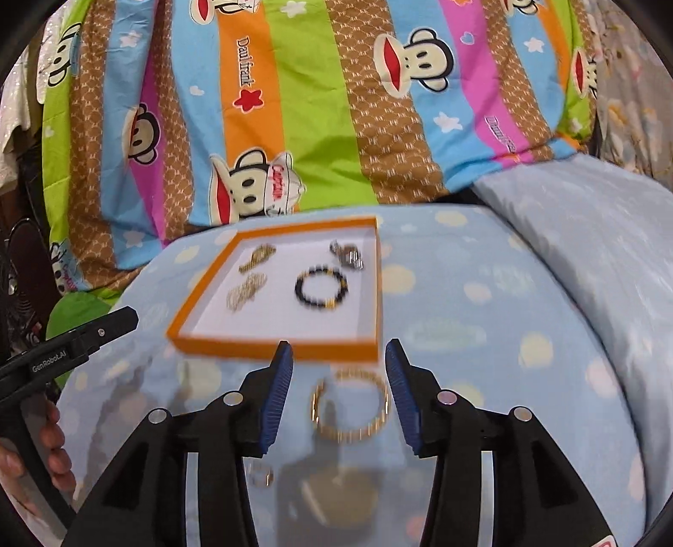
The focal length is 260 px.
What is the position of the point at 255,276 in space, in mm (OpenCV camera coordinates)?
(-105, 3, 331)

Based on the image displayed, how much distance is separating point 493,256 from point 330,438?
27.1 cm

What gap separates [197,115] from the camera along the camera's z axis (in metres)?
0.46

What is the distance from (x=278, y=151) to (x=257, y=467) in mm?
537

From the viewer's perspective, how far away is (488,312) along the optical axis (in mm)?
220

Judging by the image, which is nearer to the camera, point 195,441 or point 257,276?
point 195,441

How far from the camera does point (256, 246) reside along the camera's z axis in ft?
1.27

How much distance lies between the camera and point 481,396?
0.16 m

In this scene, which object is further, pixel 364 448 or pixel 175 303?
pixel 175 303

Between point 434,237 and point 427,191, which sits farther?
point 427,191

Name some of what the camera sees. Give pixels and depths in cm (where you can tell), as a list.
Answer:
- silver watch (348, 253): 30.8 cm
- black bead bracelet (321, 287)
- gold bangle (352, 405)
- pearl strand (245, 291)
- gold watch (257, 257): 35.4 cm

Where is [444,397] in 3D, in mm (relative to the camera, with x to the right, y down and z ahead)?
(34, 39, 72)

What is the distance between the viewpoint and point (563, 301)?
20.4 centimetres

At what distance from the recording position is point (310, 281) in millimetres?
304

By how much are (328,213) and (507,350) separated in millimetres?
349

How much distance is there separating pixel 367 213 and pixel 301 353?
28.5cm

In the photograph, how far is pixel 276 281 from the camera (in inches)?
12.41

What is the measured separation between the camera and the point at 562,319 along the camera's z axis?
0.618 feet
